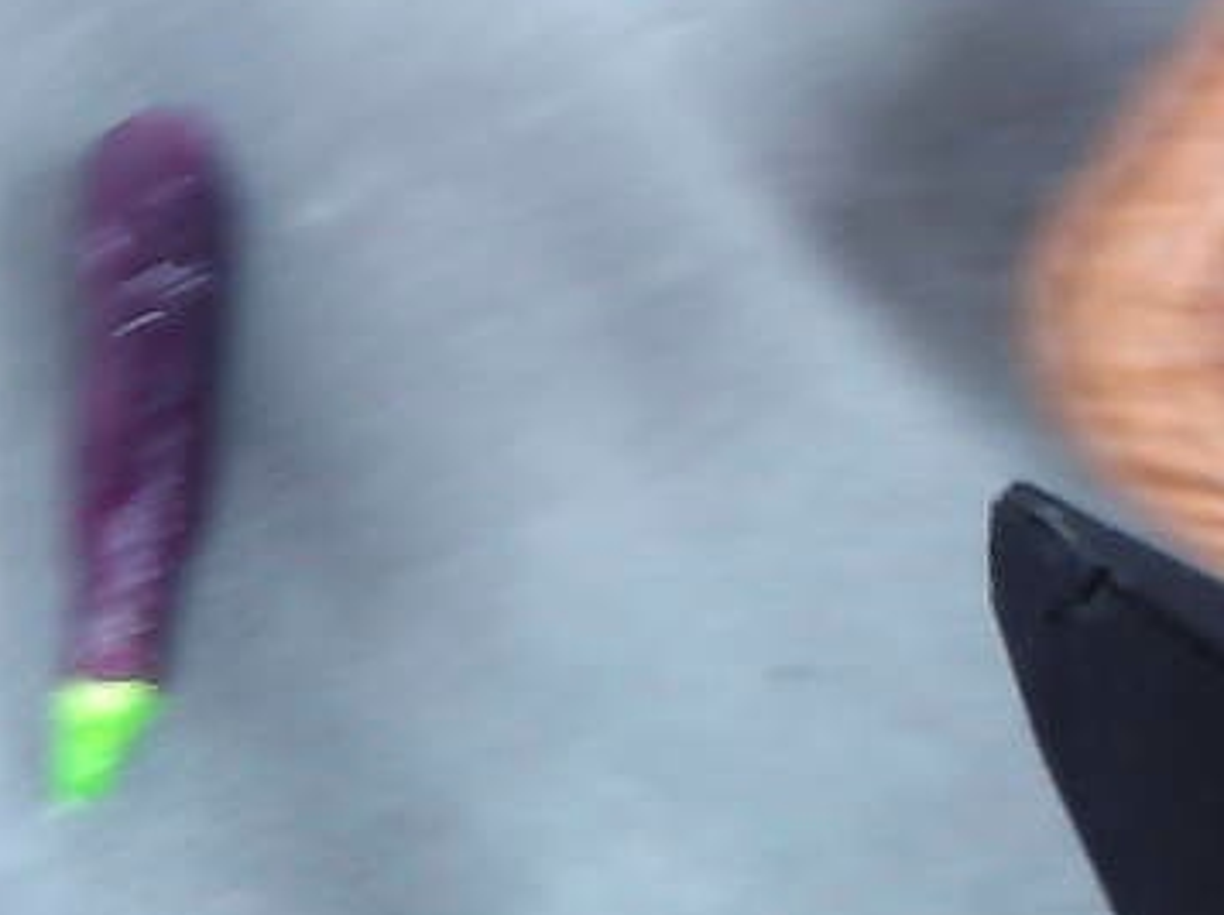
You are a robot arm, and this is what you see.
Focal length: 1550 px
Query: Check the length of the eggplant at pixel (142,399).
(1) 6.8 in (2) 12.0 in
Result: 1
